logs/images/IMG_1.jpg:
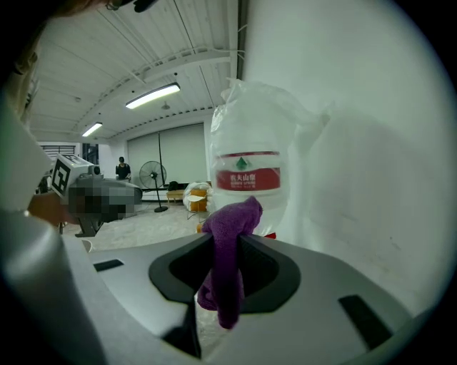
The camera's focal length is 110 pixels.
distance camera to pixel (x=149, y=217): 2.34 m
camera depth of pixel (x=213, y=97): 2.35 m
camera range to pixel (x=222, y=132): 0.29 m
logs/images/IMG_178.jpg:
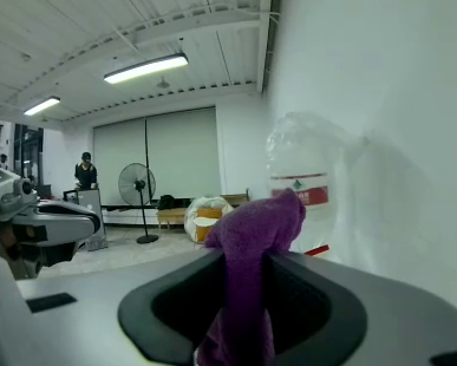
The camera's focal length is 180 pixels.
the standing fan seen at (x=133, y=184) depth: 3.11 m
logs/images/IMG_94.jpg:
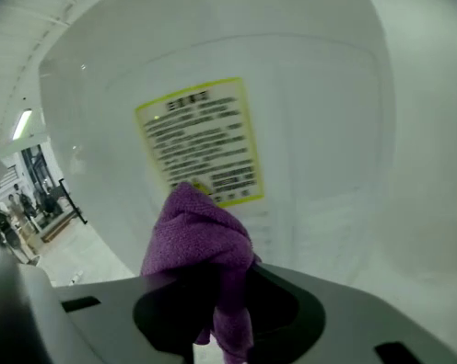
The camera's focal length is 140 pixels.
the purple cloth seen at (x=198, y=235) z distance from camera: 0.09 m
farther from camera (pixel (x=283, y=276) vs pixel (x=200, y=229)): pixel (x=200, y=229)
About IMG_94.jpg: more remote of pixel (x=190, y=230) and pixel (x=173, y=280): pixel (x=190, y=230)
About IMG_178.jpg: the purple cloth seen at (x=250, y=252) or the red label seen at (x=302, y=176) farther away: the red label
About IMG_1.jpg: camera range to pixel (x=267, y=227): 0.30 m
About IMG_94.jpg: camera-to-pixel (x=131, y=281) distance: 0.05 m
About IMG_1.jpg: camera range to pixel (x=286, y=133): 0.25 m
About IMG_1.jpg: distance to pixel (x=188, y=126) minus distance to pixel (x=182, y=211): 0.45 m
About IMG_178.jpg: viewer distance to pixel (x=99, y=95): 3.07 m
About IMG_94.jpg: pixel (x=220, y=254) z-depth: 0.09 m
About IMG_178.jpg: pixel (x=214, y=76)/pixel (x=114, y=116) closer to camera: pixel (x=214, y=76)
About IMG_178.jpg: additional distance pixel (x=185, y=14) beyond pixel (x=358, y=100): 0.95 m
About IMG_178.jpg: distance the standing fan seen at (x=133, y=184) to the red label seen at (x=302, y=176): 3.23 m
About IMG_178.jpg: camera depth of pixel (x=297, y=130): 0.53 m
